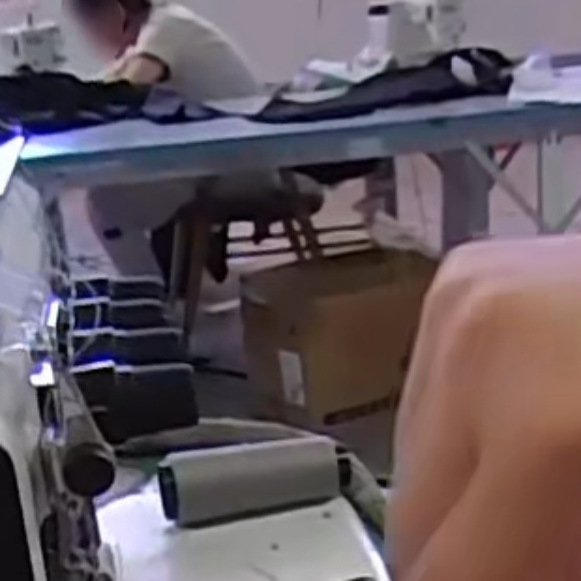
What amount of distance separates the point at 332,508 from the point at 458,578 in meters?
0.477

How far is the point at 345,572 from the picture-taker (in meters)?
0.561

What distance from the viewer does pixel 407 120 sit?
8.361 feet

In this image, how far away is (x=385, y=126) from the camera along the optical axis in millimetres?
2532

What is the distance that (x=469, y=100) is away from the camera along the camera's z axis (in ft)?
8.876

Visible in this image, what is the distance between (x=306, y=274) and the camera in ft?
9.791

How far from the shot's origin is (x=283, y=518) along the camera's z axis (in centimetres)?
63.6

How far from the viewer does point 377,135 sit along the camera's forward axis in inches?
100.99

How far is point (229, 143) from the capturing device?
7.994ft

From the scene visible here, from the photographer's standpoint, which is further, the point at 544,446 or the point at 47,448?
the point at 47,448

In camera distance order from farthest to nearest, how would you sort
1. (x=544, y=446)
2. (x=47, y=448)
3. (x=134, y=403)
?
(x=134, y=403), (x=47, y=448), (x=544, y=446)

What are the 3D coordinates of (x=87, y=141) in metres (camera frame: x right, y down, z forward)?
(-0.460, -0.335, 2.515)

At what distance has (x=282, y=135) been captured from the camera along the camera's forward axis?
8.127ft

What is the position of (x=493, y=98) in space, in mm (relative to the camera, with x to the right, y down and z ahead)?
(497, -467, 2714)

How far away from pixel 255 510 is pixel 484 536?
48.1cm

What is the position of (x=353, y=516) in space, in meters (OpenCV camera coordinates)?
(0.037, 0.133, 0.639)

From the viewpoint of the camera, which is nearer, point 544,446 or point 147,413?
point 544,446

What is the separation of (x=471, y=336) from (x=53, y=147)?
237.6cm

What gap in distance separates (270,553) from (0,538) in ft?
1.357

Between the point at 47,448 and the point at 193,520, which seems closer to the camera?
the point at 47,448

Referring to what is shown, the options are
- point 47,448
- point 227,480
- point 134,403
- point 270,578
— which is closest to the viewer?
point 47,448

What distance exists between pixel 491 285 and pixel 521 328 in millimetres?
13

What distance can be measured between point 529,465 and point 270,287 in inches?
107.75
